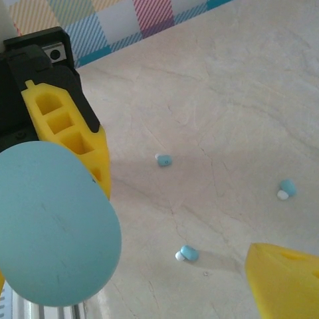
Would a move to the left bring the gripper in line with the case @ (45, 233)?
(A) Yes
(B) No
(A)
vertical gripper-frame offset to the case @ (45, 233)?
16 mm up
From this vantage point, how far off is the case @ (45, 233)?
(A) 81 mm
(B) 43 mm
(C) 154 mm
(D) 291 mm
(A)
